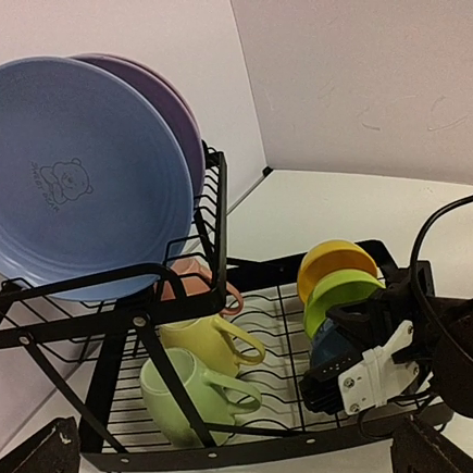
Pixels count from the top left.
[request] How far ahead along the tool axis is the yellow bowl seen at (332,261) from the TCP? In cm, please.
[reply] 34.2 cm more.
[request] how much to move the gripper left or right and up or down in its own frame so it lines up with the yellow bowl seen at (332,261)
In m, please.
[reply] You'd move 0.119 m to the right and 0.112 m down.
